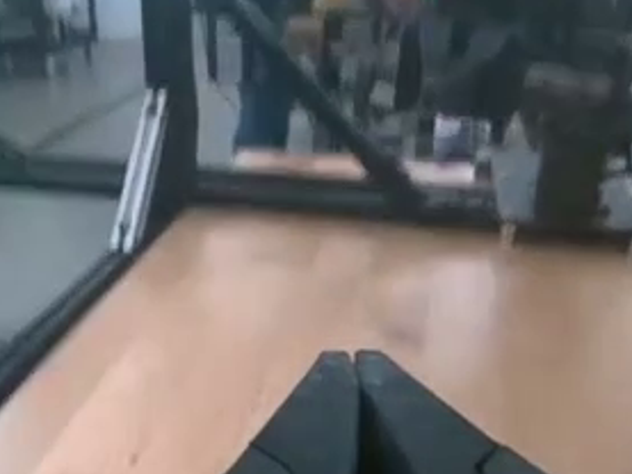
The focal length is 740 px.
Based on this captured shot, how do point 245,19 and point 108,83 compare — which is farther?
point 108,83

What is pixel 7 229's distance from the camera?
2604 millimetres

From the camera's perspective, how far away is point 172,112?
65.5 cm

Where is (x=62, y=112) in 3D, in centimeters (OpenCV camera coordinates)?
(-132.3, -64.6, 381.1)

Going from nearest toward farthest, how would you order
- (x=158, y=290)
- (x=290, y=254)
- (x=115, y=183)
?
(x=158, y=290) → (x=290, y=254) → (x=115, y=183)

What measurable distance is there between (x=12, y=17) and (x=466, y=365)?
474.3 centimetres

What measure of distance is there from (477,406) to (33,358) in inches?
10.67

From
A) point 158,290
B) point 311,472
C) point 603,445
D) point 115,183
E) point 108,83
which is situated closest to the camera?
point 311,472

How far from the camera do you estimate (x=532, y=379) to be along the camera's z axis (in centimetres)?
44.7

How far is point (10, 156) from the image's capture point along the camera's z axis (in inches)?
28.92

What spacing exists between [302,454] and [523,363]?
42.0cm

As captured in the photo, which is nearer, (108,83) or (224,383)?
(224,383)

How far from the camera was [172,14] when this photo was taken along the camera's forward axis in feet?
2.069

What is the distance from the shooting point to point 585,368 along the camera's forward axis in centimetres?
46.3

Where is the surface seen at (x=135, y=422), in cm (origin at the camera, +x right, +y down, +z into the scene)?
(-9.9, 10.2, 39.6)

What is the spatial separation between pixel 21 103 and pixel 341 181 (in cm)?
373.3

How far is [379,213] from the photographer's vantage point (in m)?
0.669

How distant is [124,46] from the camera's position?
16.954ft

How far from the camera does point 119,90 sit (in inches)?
168.90

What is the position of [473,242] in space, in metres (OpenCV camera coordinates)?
(0.133, 0.005, 0.637)

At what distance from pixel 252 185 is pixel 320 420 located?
629mm

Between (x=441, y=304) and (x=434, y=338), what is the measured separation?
0.049 m

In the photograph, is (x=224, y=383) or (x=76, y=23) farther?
(x=76, y=23)
